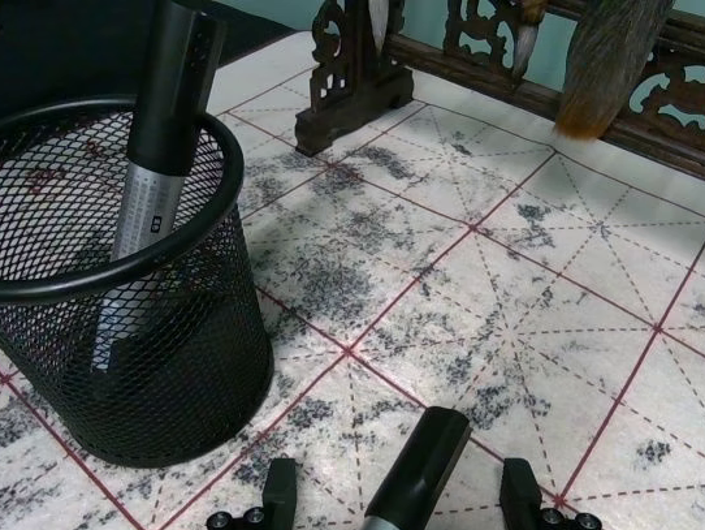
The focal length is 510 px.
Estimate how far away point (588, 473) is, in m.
0.186
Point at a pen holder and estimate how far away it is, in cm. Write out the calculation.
Location: (184, 383)
Edges: (83, 102), (137, 465)
Size in pixels = sqrt((137 - 83)^2 + (465 - 102)^2) = 367 px
Actual size ≈ 12.5 cm
Depth = focal length * actual size / size in pixels = 510 * 12.5 / 367 = 17.4 cm
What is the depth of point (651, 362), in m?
0.216
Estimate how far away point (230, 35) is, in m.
0.429
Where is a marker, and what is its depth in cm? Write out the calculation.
Location: (402, 504)
Edges: (379, 490), (429, 515)
Size in pixels = sqrt((429 - 379)^2 + (515 - 490)^2) = 56 px
Actual size ≈ 1.8 cm
Depth = focal length * actual size / size in pixels = 510 * 1.8 / 56 = 16.4 cm
